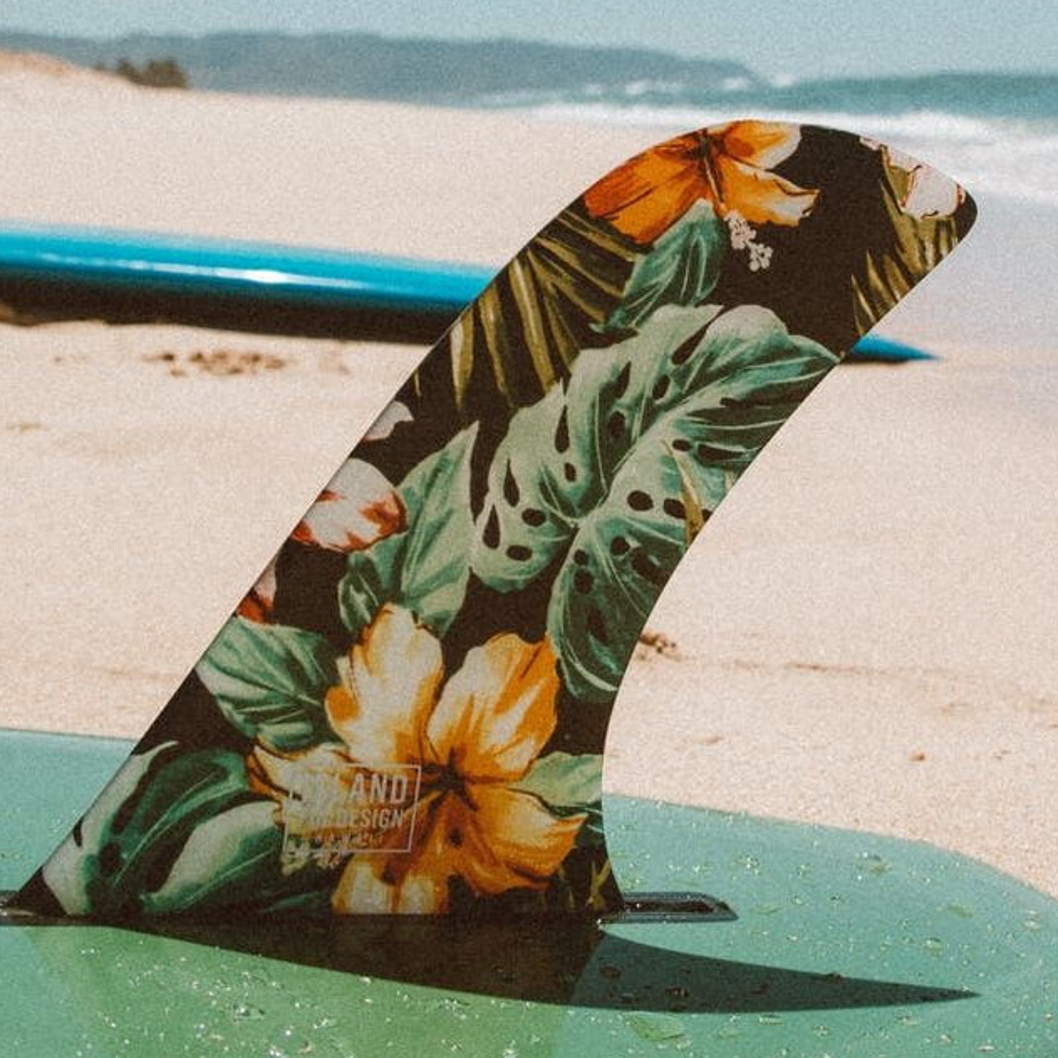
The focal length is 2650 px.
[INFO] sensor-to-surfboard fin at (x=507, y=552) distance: 0.77 metres
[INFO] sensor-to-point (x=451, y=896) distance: 0.78 metres
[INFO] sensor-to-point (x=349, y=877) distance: 0.77 metres
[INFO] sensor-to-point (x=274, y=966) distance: 0.74 metres
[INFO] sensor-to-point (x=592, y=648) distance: 0.78 metres
